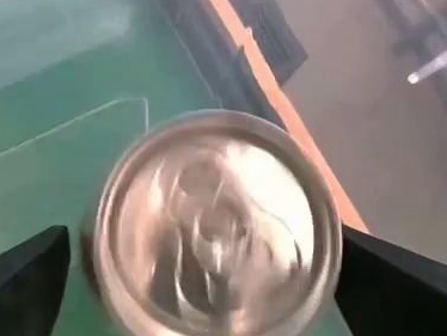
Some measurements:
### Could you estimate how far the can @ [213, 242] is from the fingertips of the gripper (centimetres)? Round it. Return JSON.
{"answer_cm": 1}

